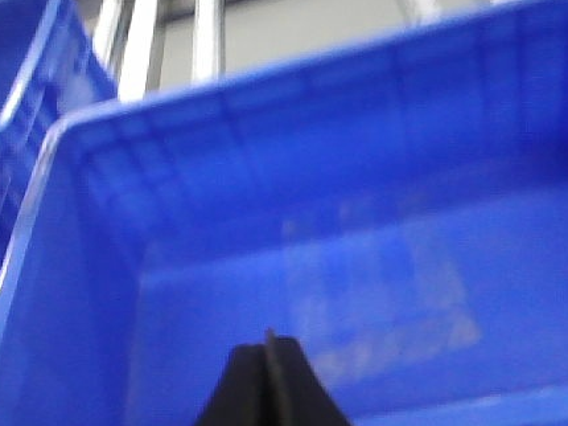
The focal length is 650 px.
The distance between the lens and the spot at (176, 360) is 53.6 cm.
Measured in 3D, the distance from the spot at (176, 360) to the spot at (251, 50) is 57.1 cm.
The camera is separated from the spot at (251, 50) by 97.4 cm.
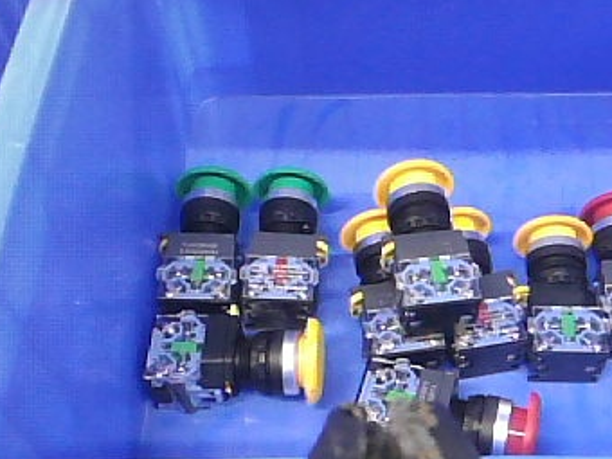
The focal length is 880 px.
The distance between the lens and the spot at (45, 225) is 29.8 cm.
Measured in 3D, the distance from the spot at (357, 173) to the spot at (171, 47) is 11.7 cm.
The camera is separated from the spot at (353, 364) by 40.9 cm.
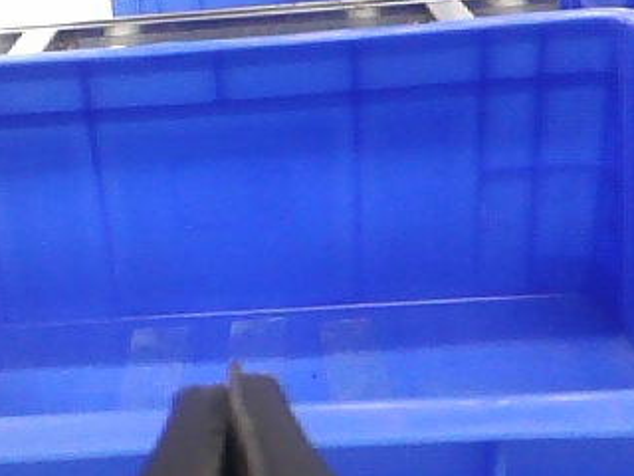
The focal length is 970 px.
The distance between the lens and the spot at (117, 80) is 49.2 cm.
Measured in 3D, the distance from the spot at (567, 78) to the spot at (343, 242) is 14.3 cm.
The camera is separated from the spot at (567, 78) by 51.2 cm.
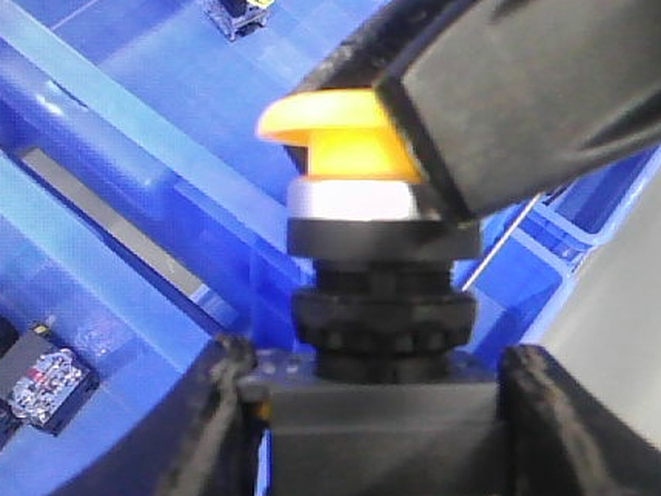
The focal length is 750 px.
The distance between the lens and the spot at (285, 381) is 10.9 cm.
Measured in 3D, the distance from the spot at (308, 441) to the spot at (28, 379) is 30.3 cm.
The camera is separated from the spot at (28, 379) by 37.0 cm.
